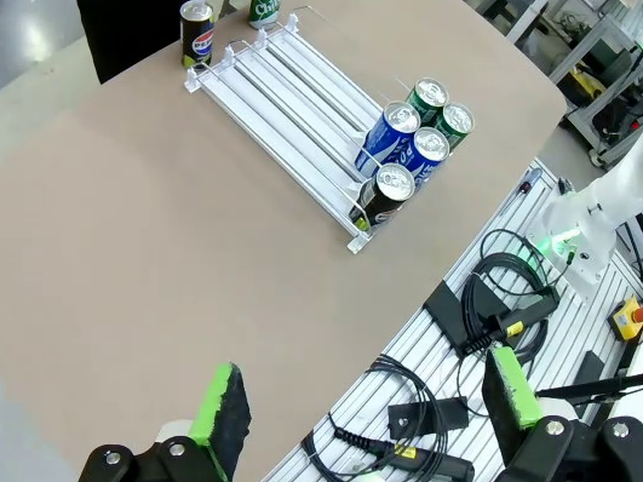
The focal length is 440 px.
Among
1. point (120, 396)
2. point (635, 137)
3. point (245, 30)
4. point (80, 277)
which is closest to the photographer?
point (120, 396)

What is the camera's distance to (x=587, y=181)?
2122 mm

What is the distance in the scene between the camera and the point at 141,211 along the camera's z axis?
0.569 metres

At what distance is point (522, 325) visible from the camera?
768mm

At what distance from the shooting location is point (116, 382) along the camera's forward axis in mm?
490

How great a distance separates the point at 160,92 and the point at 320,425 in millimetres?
588

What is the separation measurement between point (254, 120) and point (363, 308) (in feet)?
1.066

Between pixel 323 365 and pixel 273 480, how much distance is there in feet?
0.760

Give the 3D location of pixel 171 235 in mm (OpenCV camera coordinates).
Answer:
(-203, -7, 569)

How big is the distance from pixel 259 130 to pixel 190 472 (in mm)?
601

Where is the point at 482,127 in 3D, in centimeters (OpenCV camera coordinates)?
(30.7, -21.6, 78.1)

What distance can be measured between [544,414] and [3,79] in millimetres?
2172

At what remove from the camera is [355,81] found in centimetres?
73.7

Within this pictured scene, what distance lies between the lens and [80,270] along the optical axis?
1.711 feet

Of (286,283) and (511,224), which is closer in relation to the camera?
(286,283)

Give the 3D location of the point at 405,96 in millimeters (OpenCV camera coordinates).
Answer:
(150, -261, 754)

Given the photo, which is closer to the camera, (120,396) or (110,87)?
(120,396)

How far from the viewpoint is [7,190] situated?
52.5 cm

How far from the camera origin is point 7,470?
103.2cm

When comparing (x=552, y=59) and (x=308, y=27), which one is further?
(x=552, y=59)

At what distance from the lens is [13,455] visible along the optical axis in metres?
1.055

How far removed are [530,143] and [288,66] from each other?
1.641 ft

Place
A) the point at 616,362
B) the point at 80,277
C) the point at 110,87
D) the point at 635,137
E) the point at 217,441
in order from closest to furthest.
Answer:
the point at 217,441 → the point at 80,277 → the point at 110,87 → the point at 616,362 → the point at 635,137
